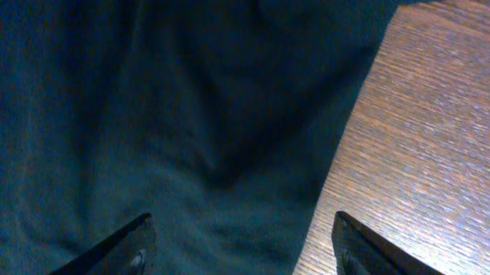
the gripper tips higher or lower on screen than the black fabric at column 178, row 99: Lower.
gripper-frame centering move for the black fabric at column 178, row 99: 3 centimeters left, then 3 centimeters up.
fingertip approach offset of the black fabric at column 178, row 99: 5 centimeters.
